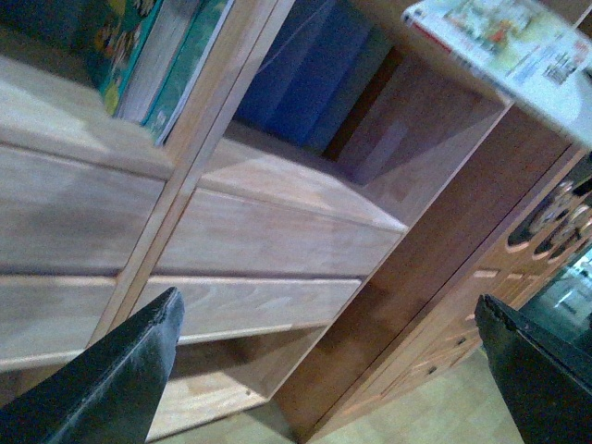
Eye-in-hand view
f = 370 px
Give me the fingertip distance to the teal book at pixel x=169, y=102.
Approx. 387 millimeters
